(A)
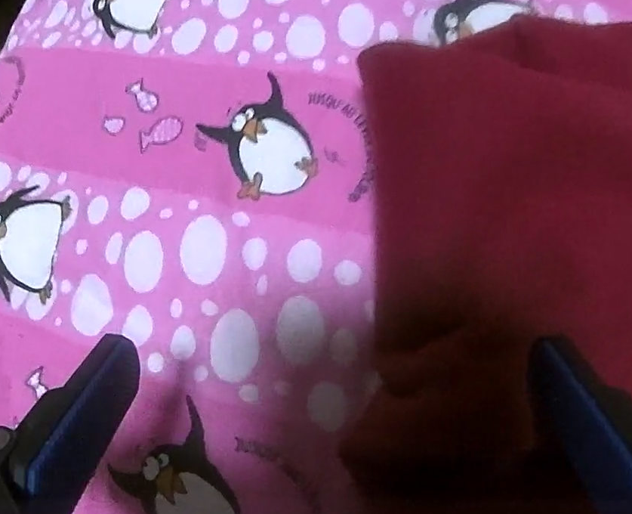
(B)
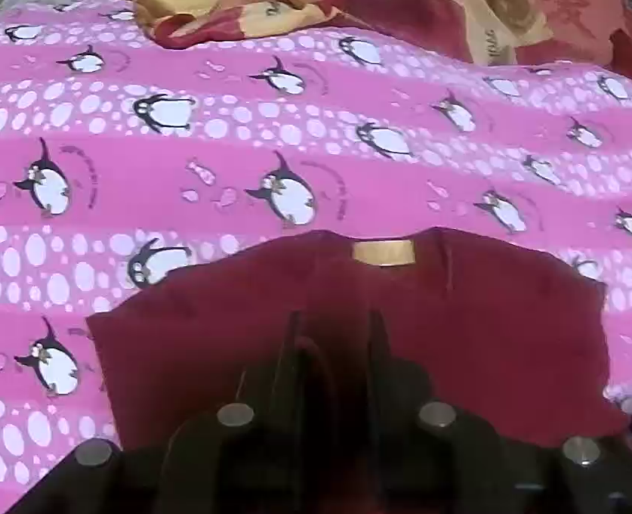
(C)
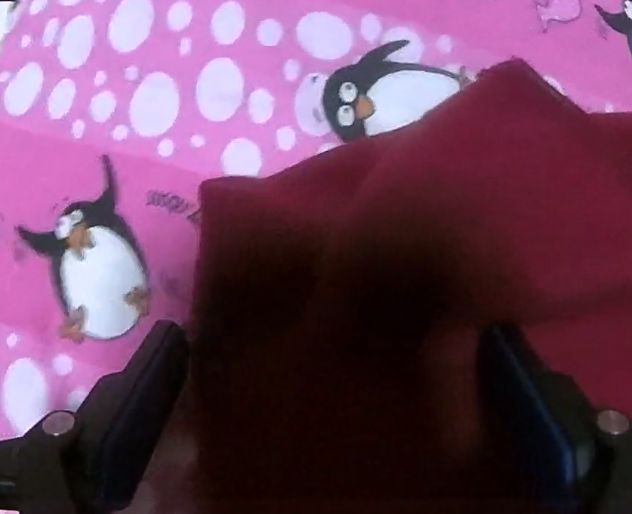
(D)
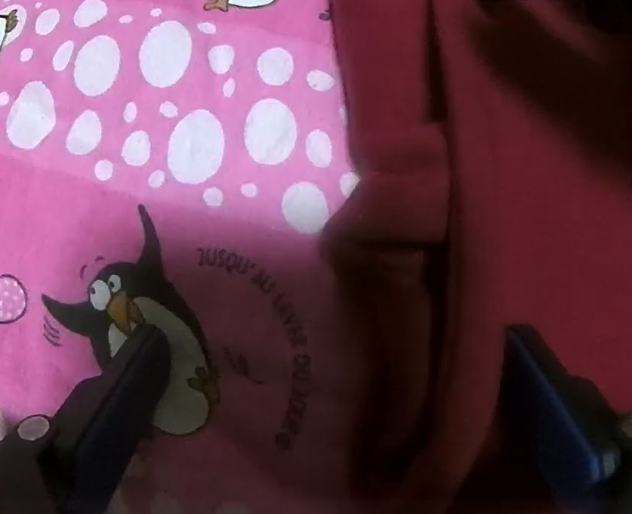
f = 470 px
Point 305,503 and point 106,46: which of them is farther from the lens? point 106,46
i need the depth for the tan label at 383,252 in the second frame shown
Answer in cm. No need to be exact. 35
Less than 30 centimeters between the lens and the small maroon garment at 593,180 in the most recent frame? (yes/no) yes
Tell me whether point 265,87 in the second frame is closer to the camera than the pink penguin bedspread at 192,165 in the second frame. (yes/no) no
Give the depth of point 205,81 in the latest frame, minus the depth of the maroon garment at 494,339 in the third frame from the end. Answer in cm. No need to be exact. -20
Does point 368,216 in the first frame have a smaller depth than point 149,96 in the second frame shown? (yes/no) yes
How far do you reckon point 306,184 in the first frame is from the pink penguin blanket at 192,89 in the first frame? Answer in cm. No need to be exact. 7
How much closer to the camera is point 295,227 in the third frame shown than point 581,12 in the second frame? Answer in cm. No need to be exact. 61
